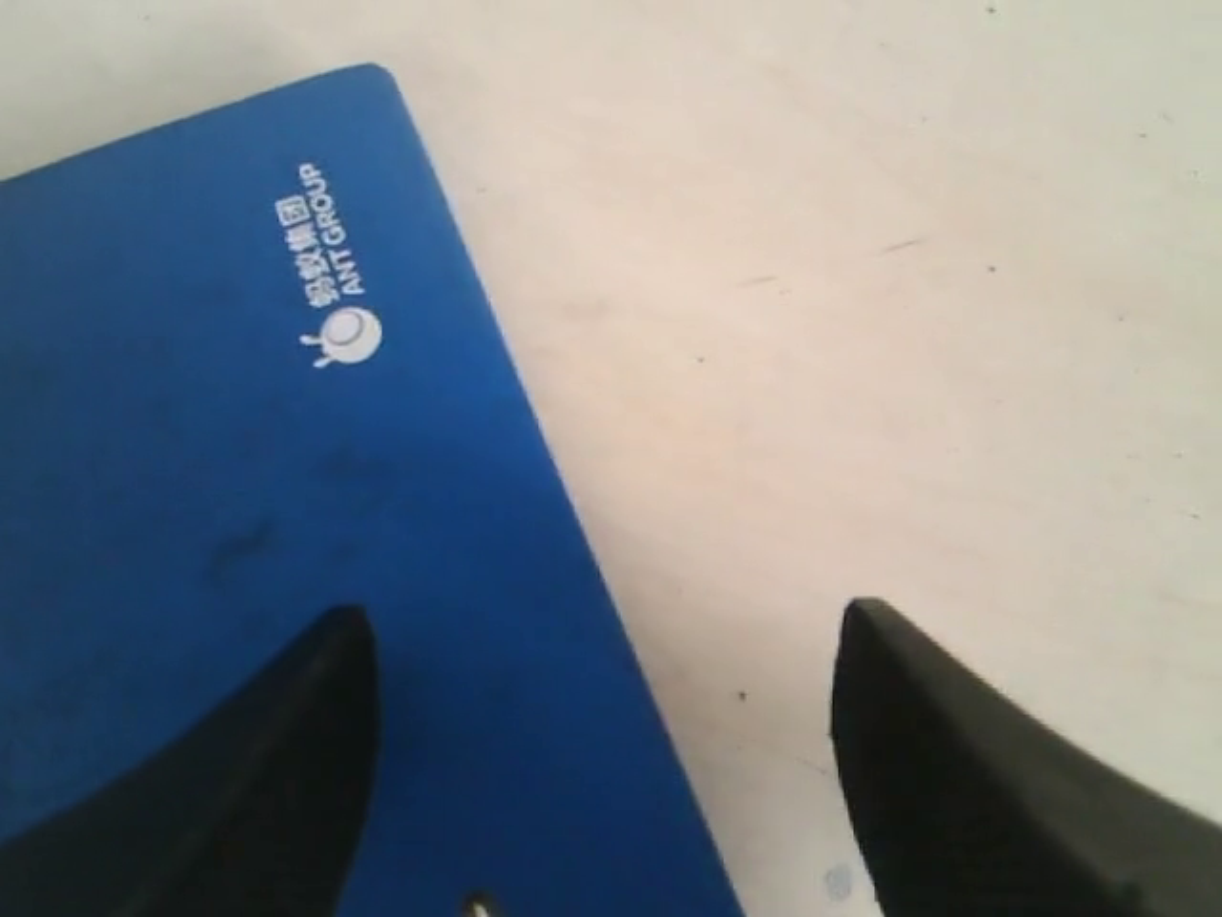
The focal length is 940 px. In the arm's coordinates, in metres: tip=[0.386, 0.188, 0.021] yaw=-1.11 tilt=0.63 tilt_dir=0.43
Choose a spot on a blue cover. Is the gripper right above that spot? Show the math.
Blue cover: at (231, 518)
Where the gripper would land: (618, 681)
Gap right in the picture ≈ -0.052 m
Gap up in the picture ≈ 0.020 m
Picture right, in the arm's axes = (cos(yaw), sin(yaw)) = (cos(-1.11), sin(-1.11)) = (0.445, -0.896)
Picture up, in the arm's axes = (-sin(yaw), cos(yaw)) = (0.896, 0.445)
Move = gap right × picture right + gap up × picture up = -0.052 × (0.445, -0.896) + 0.020 × (0.896, 0.445) = (-0.005, 0.055) m
Goal = tip + move = (0.386, 0.188) + (-0.005, 0.055) = (0.381, 0.243) m
Length of the move = √((-0.005)² + 0.055²) = 0.055 m
Lined up (within 0.02 m)? 0.055 ≥ 0.02, so no
